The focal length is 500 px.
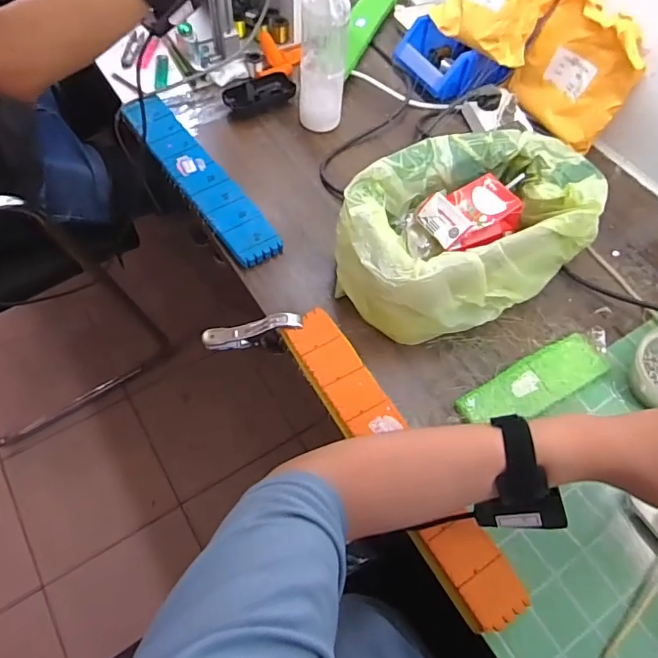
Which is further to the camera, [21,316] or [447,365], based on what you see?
[21,316]

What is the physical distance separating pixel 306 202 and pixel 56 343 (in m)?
0.951

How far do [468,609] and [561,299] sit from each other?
1.217 ft

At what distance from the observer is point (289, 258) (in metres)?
0.631

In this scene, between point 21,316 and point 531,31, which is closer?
point 531,31

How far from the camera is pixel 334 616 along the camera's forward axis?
303mm

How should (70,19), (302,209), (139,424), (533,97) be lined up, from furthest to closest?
1. (139,424)
2. (533,97)
3. (302,209)
4. (70,19)

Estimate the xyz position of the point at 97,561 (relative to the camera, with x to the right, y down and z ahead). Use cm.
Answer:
(-48.3, 48.5, 103.6)

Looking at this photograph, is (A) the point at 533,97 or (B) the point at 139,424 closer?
(A) the point at 533,97

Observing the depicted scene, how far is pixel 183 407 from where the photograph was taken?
1200mm

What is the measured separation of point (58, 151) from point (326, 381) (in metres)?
0.656

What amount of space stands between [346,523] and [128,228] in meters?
0.736

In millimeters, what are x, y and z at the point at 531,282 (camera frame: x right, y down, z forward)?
(232, -54, 570)

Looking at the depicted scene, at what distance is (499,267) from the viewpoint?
0.526 m

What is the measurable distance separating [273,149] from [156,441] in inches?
29.94

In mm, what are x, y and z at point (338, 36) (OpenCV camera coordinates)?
(12, -377, 639)

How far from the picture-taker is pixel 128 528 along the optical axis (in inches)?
41.82

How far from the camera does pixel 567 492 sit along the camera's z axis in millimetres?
490

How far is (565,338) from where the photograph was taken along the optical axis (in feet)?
1.877

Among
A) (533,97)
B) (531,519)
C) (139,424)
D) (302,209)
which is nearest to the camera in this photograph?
(531,519)

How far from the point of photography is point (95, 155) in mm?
853

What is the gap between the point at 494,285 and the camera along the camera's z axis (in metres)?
0.539

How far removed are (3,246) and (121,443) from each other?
0.581 m
